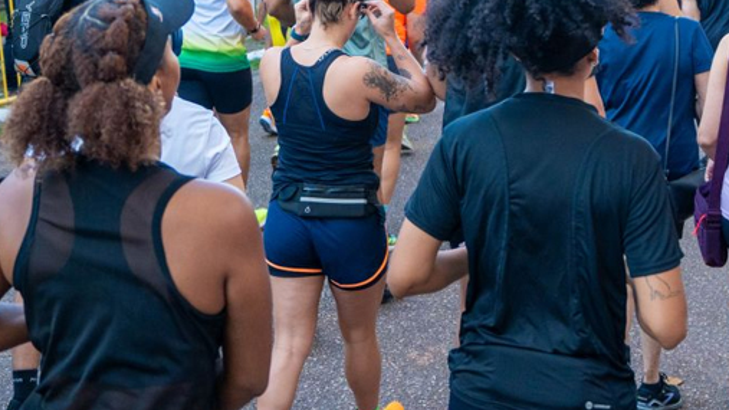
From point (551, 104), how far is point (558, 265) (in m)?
0.35

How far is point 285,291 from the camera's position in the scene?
4.40 metres

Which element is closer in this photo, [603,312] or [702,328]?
[603,312]

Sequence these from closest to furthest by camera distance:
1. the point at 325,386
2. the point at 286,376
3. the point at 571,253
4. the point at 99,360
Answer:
the point at 99,360
the point at 571,253
the point at 286,376
the point at 325,386

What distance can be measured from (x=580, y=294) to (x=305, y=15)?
6.21 ft

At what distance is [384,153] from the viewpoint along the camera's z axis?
6901 millimetres

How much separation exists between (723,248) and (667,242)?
2032 millimetres

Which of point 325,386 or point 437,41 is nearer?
point 437,41

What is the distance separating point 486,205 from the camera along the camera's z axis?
2.82 metres

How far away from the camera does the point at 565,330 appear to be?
2.78 metres

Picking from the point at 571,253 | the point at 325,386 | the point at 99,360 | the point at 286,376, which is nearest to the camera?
the point at 99,360

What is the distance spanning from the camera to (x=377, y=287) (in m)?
4.42

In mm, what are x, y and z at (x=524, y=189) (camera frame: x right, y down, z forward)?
(332, -35, 2768)

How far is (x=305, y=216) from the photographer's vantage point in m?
4.32

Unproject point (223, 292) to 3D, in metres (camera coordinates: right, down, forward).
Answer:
(-0.25, 0.15, 2.32)

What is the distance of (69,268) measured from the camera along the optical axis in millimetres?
2260

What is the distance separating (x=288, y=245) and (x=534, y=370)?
5.62 ft

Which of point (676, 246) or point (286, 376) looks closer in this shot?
point (676, 246)

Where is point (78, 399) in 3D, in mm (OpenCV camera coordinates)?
(-498, 337, 2275)

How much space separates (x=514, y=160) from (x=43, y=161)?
3.30 ft

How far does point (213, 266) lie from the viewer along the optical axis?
2.28m

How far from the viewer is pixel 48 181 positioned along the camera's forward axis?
7.57 ft

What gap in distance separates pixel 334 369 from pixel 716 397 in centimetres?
155
